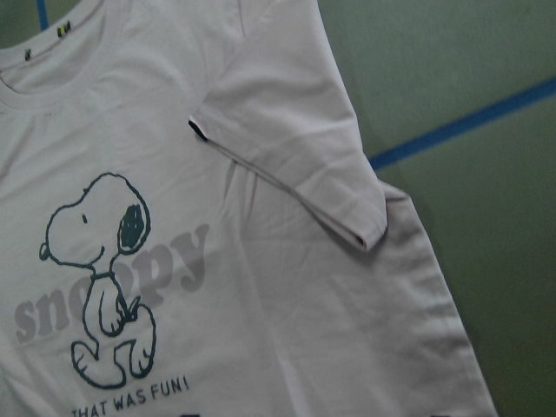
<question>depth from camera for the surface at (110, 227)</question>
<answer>32cm</answer>
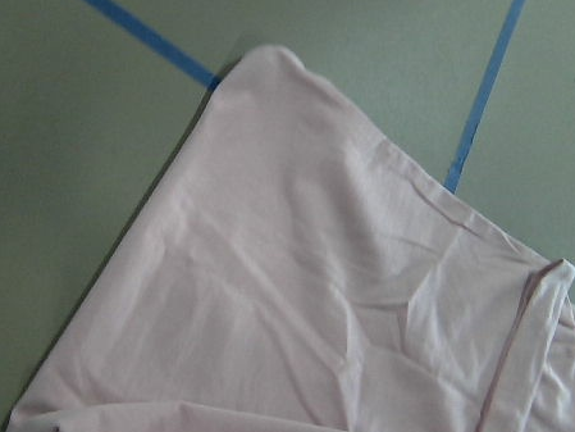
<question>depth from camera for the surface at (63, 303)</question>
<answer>29cm</answer>
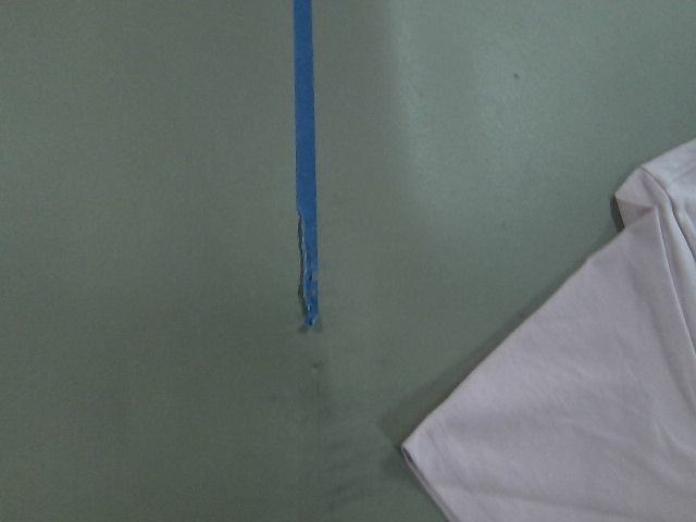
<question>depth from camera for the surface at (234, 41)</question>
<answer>26cm</answer>
